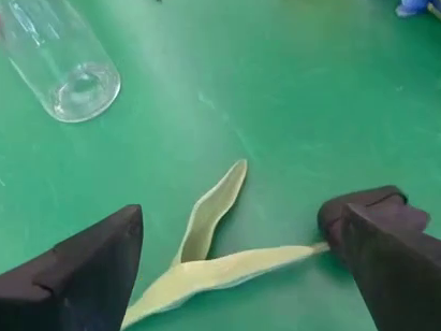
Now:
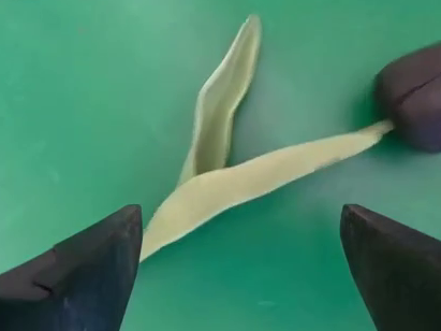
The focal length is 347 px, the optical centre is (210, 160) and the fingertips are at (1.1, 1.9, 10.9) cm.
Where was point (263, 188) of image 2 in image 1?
[228, 277]
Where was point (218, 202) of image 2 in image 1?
[197, 283]
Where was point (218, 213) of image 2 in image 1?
[196, 292]
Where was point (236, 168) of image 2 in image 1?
[213, 260]
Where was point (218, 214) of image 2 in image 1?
[197, 293]
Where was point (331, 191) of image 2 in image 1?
[287, 293]
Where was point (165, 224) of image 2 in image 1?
[155, 294]
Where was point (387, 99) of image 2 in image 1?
[323, 223]
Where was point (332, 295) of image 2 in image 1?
out of view
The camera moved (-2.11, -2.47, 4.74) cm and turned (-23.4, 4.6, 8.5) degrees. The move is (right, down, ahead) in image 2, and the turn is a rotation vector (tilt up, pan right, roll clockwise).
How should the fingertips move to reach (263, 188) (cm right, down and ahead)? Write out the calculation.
In image 1: (228, 277)
Lens distortion: small
Corrected for the turn = (228, 277) rotated by (23.4, -4.6, -8.5) degrees = (206, 130)
Disparity in y = 130 - 188 = -58 px
Pixels from centre = 130 - 160 = -30 px
Depth = (focal length · move down - pixels from centre · move ahead) / disparity = (347 · (-2.47) - (-30) · 4.74) / (-58) = (-857.09 - (-142.2)) / (-58) = -714.89 / (-58) = 12.3 cm
Right of the camera = (x - centre x) · depth / focal length = (263 - 210) · 12.3 / 347 = 1.9 cm
Down from the camera = (y - centre y) · depth / focal length = (188 - 160) · 12.3 / 347 = 1.0 cm
Offset = (right, down, depth) - fingertips = (1.9, 1.0, 12.3) - (1.1, 1.9, 10.9) = (0.8, -0.9, 1.4) cm
Would the fingertips close on that exact spot? no
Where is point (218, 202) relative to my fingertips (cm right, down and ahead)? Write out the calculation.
In image 1: (197, 283)
Lens distortion: small
Corrected for the turn = (197, 283) rotated by (23.4, -4.6, -8.5) degrees = (177, 140)
Disparity in y = 140 - 202 = -62 px
Pixels from centre = 140 - 160 = -20 px
Depth = (focal length · move down - pixels from centre · move ahead) / disparity = (347 · (-2.47) - (-20) · 4.74) / (-62) = (-857.09 - (-94.8)) / (-62) = -762.29 / (-62) = 12.3 cm
Right of the camera = (x - centre x) · depth / focal length = (218 - 210) · 12.3 / 347 = 0.3 cm
Down from the camera = (y - centre y) · depth / focal length = (202 - 160) · 12.3 / 347 = 1.5 cm
Offset = (right, down, depth) - fingertips = (0.3, 1.5, 12.3) - (1.1, 1.9, 10.9) = (-0.8, -0.4, 1.4) cm
Would the fingertips close on that exact spot? maybe
